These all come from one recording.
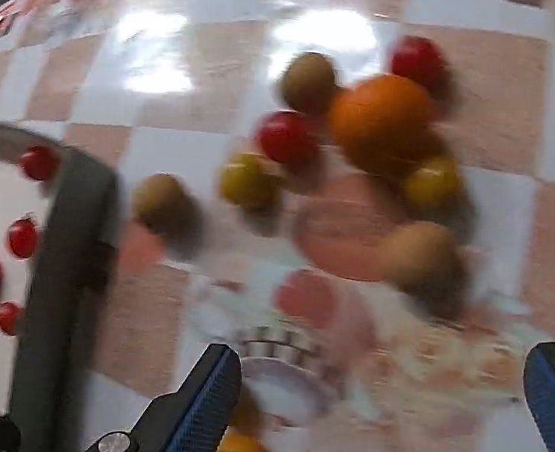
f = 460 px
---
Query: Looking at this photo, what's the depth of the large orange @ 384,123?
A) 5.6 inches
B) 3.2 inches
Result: A) 5.6 inches
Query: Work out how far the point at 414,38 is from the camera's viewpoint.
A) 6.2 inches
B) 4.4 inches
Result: A) 6.2 inches
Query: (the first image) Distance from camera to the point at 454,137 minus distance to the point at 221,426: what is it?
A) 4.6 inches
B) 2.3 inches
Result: B) 2.3 inches
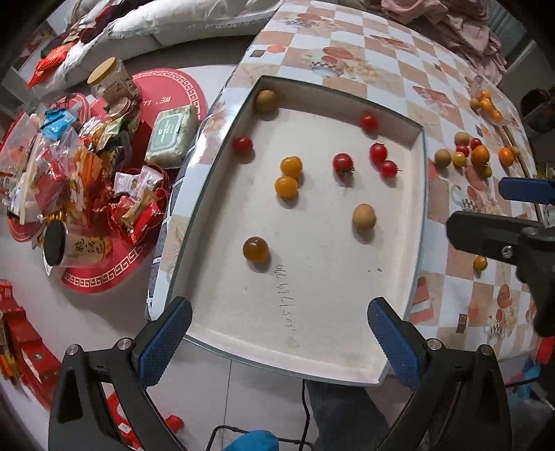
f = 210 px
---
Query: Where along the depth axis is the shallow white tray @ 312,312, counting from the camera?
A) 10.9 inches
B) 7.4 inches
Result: B) 7.4 inches
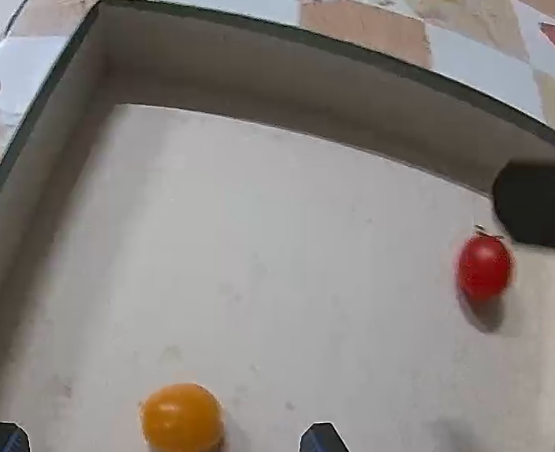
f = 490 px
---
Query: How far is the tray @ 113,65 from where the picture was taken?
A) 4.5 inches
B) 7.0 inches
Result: B) 7.0 inches
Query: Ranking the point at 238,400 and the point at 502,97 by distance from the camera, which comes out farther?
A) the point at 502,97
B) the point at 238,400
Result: A) the point at 502,97
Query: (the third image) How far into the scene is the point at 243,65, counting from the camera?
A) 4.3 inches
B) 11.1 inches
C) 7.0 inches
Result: C) 7.0 inches
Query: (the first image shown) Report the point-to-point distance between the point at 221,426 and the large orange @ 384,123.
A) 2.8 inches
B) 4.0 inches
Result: B) 4.0 inches
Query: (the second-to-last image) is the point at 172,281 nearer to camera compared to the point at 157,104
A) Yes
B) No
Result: A) Yes
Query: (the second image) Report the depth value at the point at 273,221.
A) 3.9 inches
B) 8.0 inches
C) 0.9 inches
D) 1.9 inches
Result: B) 8.0 inches
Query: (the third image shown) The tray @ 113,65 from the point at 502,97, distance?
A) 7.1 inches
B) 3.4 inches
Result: A) 7.1 inches
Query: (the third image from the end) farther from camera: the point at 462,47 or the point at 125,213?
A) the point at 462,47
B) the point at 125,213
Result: B) the point at 125,213
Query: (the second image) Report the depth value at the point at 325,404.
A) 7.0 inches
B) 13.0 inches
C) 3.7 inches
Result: B) 13.0 inches
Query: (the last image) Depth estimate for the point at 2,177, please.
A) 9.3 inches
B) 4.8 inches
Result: B) 4.8 inches
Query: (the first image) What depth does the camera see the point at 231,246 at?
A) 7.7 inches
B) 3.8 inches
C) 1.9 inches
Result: A) 7.7 inches
